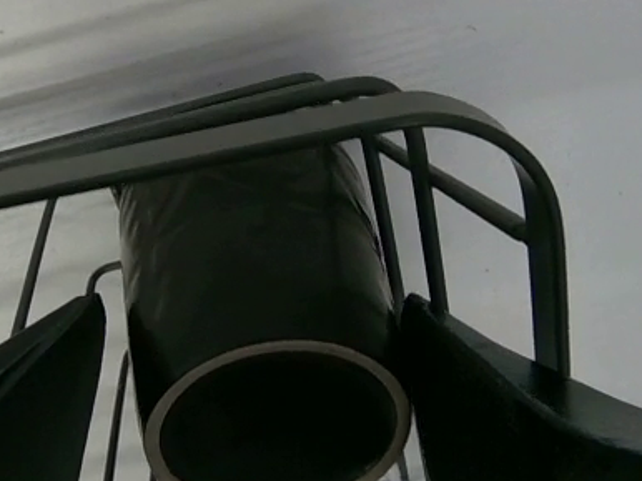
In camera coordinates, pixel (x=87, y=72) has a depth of 7.0 in.
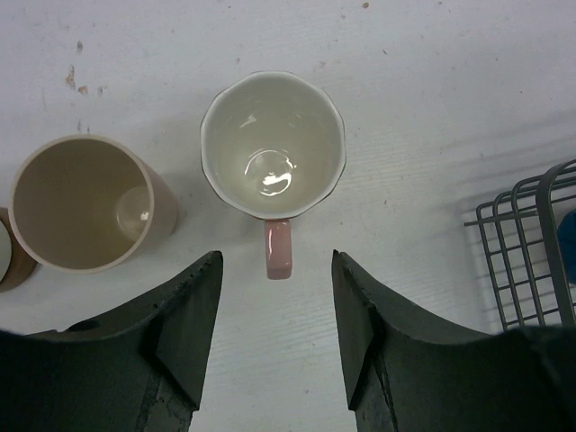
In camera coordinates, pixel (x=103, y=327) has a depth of 2.8 in.
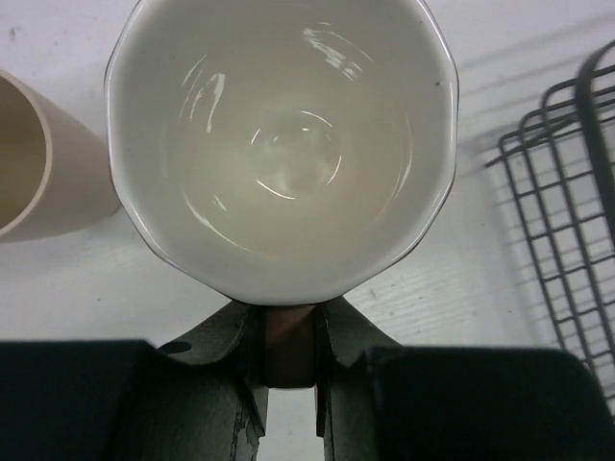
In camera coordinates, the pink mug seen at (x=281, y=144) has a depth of 4.4 in.
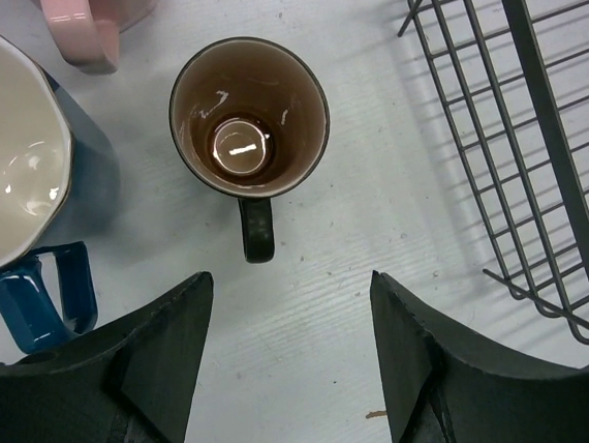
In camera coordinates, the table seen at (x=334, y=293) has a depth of 10.1 in.
